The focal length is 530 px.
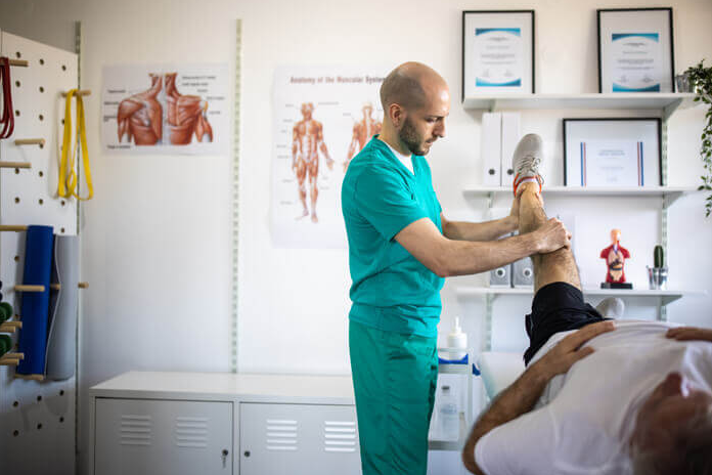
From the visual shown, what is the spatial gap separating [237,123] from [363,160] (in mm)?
1210

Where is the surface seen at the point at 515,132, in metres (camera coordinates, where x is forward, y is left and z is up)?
(2.15, -0.65, 0.43)

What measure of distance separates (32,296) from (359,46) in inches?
67.7

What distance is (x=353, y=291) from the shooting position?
1498mm

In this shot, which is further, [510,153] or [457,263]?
[510,153]

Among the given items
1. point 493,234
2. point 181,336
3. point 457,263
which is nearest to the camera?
point 457,263

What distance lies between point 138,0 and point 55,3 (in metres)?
0.40

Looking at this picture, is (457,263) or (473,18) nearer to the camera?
(457,263)

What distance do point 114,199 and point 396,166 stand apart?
1663 mm

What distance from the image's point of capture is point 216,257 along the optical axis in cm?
246

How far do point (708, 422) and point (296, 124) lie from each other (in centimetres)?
202

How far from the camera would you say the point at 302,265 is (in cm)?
242

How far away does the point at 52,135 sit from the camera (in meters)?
2.33

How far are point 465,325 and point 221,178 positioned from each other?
1.30 meters

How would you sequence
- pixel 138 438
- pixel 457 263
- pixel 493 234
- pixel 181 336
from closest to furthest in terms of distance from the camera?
pixel 457 263
pixel 493 234
pixel 138 438
pixel 181 336

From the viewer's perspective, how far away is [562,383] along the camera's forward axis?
1008 millimetres

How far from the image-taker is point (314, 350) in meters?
2.41

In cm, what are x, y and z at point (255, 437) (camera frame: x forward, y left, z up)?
(205, 39, -77)

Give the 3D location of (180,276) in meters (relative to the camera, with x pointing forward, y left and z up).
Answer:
(2.48, 0.81, -0.18)

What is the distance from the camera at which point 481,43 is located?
2.32m

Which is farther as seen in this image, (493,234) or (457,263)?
(493,234)

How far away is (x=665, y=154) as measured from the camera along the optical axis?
227cm

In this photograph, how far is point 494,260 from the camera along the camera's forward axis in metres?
1.30
